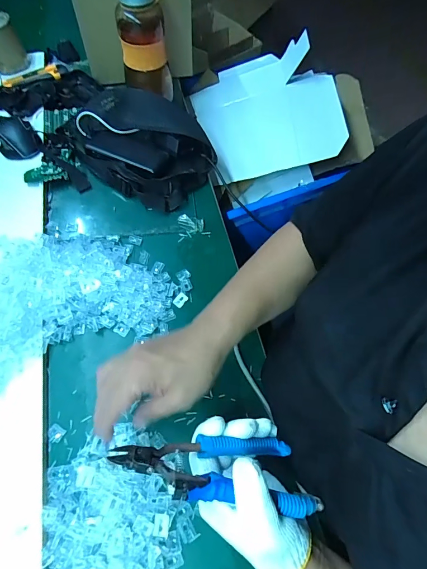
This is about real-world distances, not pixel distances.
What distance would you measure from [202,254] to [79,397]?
10.83 inches

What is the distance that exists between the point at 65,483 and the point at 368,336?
0.369 meters

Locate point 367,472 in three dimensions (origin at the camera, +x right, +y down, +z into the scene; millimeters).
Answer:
(116, 141, 250)

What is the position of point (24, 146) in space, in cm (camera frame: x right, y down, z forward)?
(-34.8, -25.4, 61.1)

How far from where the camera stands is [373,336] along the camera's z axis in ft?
0.797

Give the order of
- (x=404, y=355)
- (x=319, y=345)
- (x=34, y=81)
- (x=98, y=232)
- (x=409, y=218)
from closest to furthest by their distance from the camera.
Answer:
(x=404, y=355)
(x=409, y=218)
(x=319, y=345)
(x=98, y=232)
(x=34, y=81)

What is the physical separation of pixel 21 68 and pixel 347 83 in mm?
796

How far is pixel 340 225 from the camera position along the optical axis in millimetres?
331

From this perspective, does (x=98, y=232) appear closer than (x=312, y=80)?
Yes

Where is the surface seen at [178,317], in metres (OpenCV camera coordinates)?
(-0.053, 0.049, 0.494)

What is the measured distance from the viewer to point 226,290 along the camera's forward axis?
40.1 centimetres

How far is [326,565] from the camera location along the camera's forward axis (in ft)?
1.019

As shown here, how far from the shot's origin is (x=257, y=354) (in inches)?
18.38

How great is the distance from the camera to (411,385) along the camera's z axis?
8.54 inches

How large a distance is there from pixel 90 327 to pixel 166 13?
66.0 centimetres

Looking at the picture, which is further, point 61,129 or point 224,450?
point 61,129

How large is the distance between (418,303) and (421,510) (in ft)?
0.410

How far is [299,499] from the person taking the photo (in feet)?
0.979

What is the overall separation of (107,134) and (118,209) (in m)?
0.167

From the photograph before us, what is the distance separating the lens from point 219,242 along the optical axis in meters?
0.558

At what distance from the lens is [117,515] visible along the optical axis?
1.182ft

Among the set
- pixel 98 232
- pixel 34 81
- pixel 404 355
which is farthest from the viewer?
pixel 34 81

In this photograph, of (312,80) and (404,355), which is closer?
(404,355)
